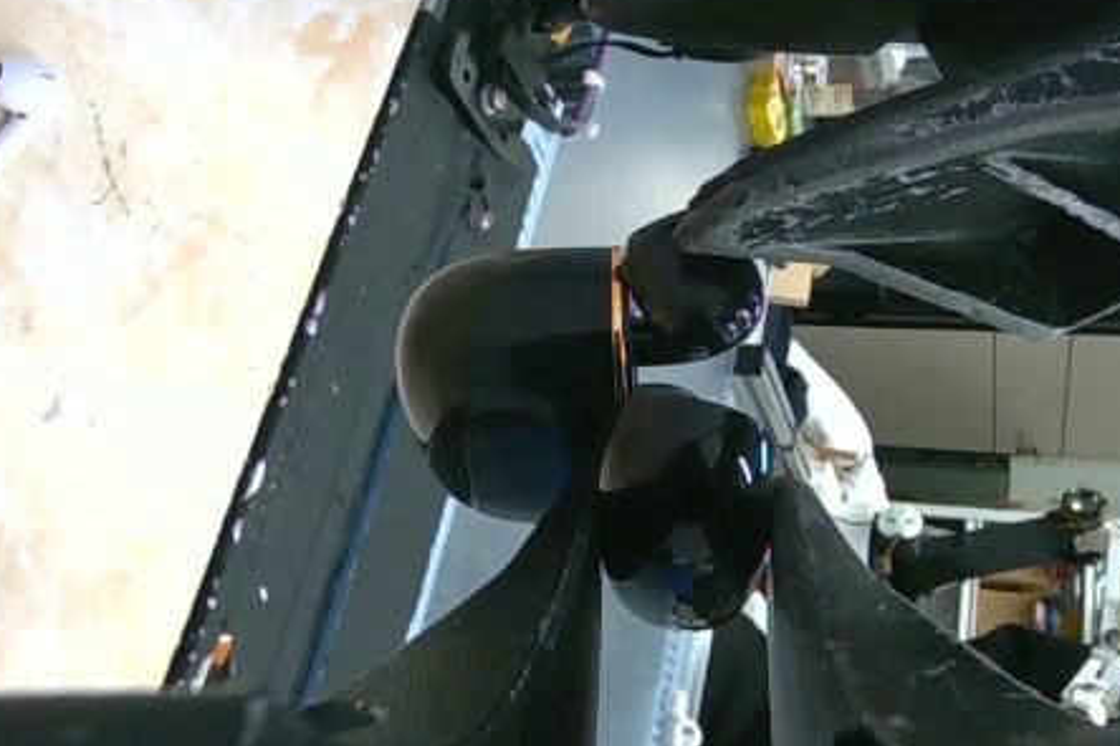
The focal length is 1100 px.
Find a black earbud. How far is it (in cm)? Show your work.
Location: (691, 456)
Opposite edges: (674, 625), (694, 399)
Size in the image = √((694 − 674)² + (625 − 399)²) = 227 px
Actual size ≈ 2.8 cm
Distance from the camera = focal length × actual size ÷ size in the image = 1100 × 2.8 ÷ 227 = 13.6 cm
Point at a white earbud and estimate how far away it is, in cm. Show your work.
Location: (21, 82)
Opposite edges: (14, 159), (26, 56)
Size in the image = √((26 − 14)² + (159 − 56)²) = 104 px
Actual size ≈ 2.5 cm
Distance from the camera = focal length × actual size ÷ size in the image = 1100 × 2.5 ÷ 104 = 26.4 cm
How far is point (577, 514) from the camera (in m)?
0.130
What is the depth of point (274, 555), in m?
0.373
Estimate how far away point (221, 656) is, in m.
0.351
